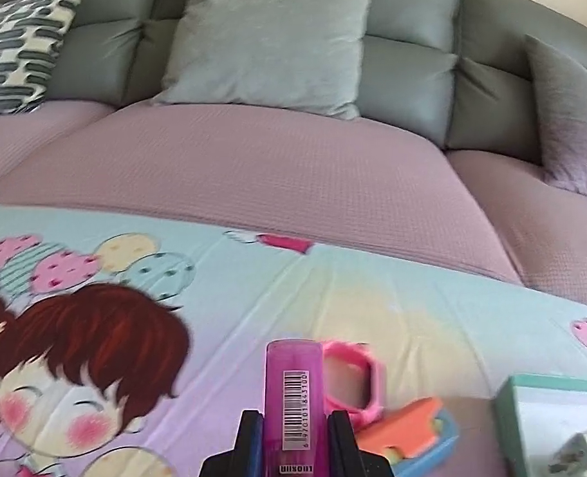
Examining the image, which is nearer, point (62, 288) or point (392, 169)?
point (62, 288)

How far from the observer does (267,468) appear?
9.8 centimetres

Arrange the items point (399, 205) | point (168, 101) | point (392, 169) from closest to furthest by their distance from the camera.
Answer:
point (399, 205) → point (392, 169) → point (168, 101)

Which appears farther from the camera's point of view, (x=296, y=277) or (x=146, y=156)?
(x=146, y=156)

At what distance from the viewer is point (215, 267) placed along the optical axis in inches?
12.74

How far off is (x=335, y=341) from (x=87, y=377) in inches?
6.57

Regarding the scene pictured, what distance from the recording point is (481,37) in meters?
0.85

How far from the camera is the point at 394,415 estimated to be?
20.9cm

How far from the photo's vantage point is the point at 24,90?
2.446ft

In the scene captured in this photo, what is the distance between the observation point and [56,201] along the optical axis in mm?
420

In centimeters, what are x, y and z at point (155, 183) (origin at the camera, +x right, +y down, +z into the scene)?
(-16.7, -7.3, 46.3)

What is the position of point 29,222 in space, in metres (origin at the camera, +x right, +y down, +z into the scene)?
(-0.280, -0.032, 0.358)

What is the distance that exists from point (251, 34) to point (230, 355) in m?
0.68

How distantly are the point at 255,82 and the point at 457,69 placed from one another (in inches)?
20.29

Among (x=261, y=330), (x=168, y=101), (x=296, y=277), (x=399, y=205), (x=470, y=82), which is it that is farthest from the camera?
(x=470, y=82)

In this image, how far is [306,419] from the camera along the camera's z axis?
10.7 cm

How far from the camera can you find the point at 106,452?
0.587 feet

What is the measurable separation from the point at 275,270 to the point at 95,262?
0.15 meters

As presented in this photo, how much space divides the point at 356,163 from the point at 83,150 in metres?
0.41

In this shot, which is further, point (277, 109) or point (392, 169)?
point (277, 109)

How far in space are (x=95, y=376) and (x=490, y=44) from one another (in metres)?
1.07

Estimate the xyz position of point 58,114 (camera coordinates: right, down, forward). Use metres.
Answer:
(-0.515, -0.306, 0.751)

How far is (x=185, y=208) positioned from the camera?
42.2 cm
